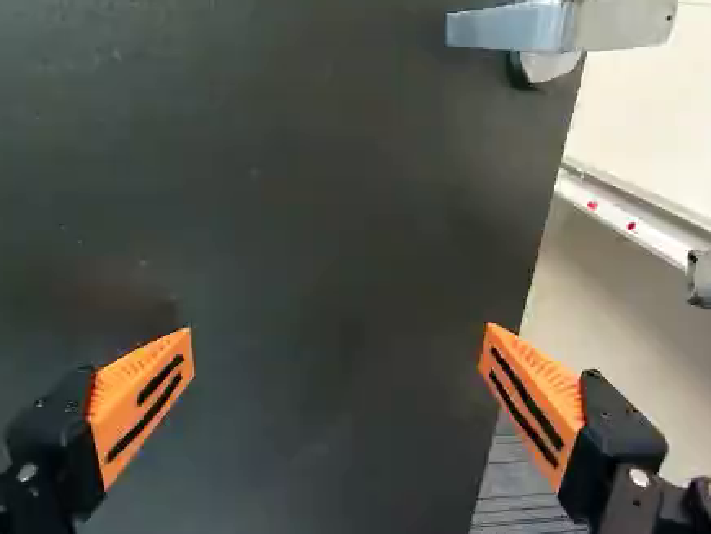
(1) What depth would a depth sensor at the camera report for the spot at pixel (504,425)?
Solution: around 1181 millimeters
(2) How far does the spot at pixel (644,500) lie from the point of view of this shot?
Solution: around 106 millimeters
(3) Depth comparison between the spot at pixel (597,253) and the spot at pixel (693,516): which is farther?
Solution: the spot at pixel (597,253)
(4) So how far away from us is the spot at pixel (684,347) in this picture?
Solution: around 844 millimeters
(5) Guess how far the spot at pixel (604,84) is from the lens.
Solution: around 863 millimeters
